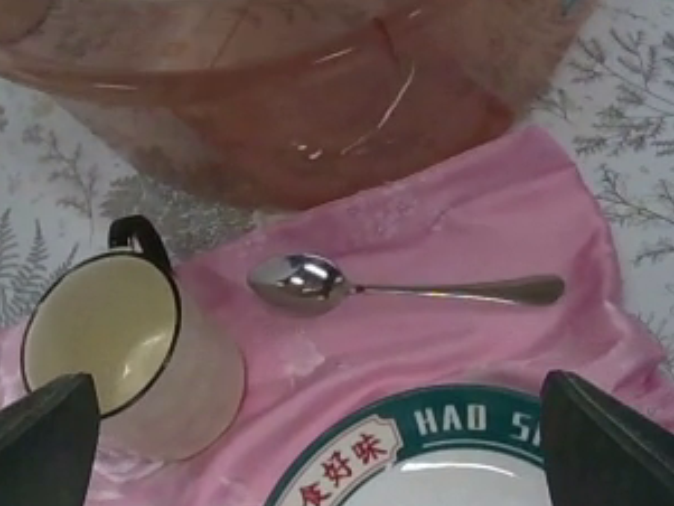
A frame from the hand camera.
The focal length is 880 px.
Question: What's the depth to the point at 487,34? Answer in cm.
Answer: Somewhere near 40.8 cm.

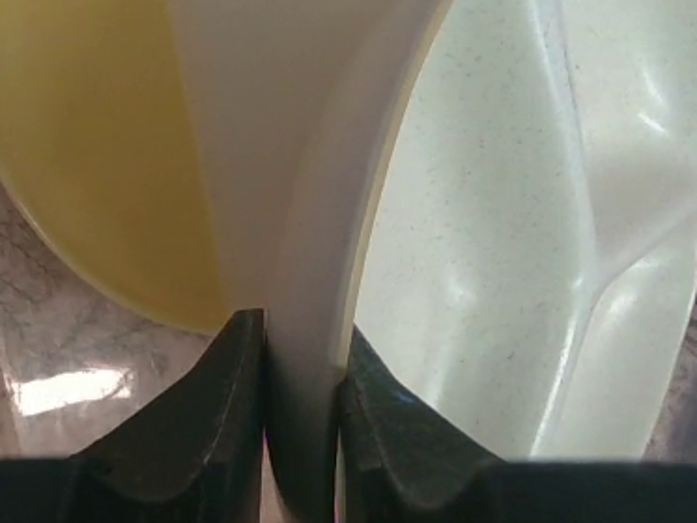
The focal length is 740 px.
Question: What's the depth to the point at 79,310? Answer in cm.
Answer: Somewhere near 22.9 cm.

